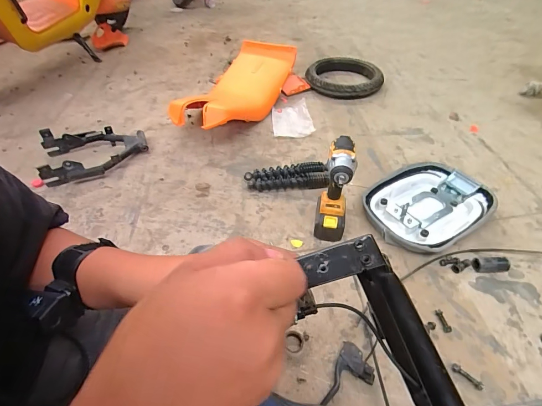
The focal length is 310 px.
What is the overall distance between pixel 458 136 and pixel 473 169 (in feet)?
0.718

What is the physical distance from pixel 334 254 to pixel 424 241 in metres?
0.649

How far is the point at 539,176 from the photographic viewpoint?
1.049m

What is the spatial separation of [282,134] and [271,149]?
0.328 ft

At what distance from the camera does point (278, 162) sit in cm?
109.7

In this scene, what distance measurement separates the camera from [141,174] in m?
1.053

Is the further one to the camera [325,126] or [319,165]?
[325,126]

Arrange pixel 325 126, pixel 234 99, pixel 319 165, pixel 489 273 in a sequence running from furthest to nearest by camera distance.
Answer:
pixel 234 99
pixel 325 126
pixel 319 165
pixel 489 273

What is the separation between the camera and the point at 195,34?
6.792 ft

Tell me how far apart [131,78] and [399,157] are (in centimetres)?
135.4

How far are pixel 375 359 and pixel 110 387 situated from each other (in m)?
0.602

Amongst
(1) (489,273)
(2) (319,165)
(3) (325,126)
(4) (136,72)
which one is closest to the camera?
(1) (489,273)

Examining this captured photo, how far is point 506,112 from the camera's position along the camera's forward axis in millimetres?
1385

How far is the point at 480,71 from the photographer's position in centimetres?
166.3

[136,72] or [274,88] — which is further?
[136,72]

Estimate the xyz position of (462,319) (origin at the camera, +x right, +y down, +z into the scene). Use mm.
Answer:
(422, 259, 691)

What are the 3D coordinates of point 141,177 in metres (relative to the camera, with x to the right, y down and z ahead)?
(-0.441, -0.086, 1.043)

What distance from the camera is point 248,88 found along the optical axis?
1435 mm

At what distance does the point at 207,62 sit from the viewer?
1.739 metres

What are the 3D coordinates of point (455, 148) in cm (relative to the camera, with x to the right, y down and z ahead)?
(67.9, -20.2, 115.5)

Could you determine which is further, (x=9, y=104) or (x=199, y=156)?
(x=9, y=104)

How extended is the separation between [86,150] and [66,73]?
789 millimetres

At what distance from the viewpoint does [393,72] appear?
1.615 metres
